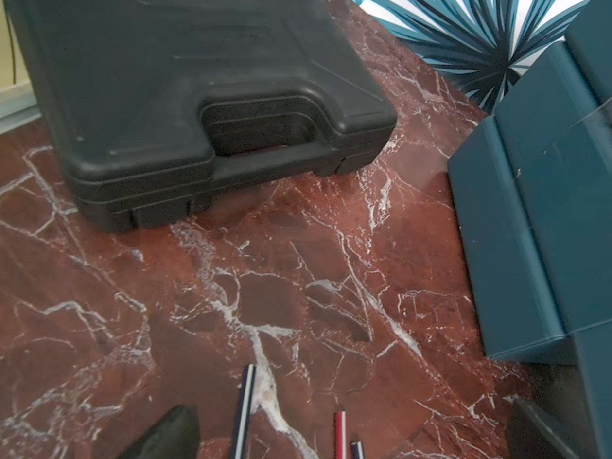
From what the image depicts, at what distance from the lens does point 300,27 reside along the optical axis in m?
0.28

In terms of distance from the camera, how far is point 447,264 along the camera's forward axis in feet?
0.97

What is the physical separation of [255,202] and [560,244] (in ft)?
0.74

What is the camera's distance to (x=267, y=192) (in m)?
0.28

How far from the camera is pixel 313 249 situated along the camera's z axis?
10.30 inches

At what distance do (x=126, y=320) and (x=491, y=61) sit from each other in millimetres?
518

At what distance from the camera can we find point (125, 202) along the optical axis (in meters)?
0.20

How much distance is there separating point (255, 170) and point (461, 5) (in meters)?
0.41

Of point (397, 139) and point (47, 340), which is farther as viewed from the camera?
point (397, 139)

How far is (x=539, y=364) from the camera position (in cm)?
27.0

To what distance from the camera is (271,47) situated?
10.17 inches

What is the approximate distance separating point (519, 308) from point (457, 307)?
0.06 m

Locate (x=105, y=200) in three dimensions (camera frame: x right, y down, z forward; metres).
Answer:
(-0.104, -0.015, 0.191)

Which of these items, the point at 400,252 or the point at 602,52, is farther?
the point at 400,252

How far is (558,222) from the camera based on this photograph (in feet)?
0.67

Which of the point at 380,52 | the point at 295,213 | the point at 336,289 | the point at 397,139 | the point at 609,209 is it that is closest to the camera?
the point at 609,209

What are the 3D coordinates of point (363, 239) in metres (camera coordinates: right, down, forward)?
(0.051, 0.008, 0.280)

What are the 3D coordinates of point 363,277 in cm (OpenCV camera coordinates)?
(4.8, 3.7, 26.2)

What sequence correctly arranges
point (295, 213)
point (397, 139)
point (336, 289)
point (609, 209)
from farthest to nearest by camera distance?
point (397, 139)
point (295, 213)
point (336, 289)
point (609, 209)

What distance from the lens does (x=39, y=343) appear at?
19.2 cm

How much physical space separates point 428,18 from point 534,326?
434mm

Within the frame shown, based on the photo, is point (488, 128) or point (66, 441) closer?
point (66, 441)

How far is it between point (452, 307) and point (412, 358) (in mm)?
63
